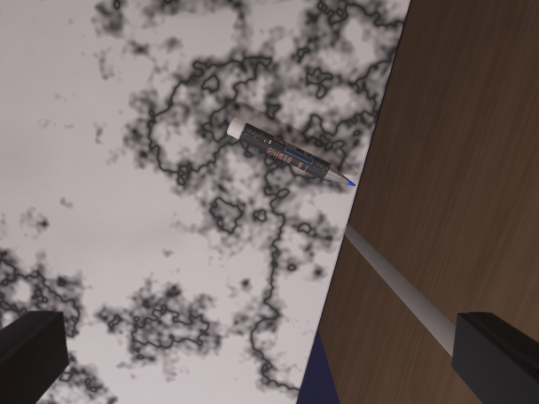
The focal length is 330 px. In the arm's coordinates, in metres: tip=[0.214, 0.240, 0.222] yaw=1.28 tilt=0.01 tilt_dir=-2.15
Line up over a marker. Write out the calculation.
Marker: at (285, 151)
Going straight down, the gripper lands at: (261, 204)
Gap right in the picture ≈ 0.019 m
Gap up in the picture ≈ 0.046 m
Picture right, in the arm's axes = (cos(yaw), sin(yaw)) = (cos(1.28), sin(1.28)) = (0.287, 0.958)
Picture up, in the arm's axes = (-sin(yaw), cos(yaw)) = (-0.958, 0.287)
Move = gap right × picture right + gap up × picture up = 0.019 × (0.287, 0.958) + 0.046 × (-0.958, 0.287) = (-0.039, 0.031) m
Target = tip + move = (0.214, 0.240) + (-0.039, 0.031) = (0.175, 0.271) m
Length of the move = √((-0.039)² + 0.031²) = 0.050 m
Lined up before moving (within 0.02 m)? 0.050 ≥ 0.02, so no
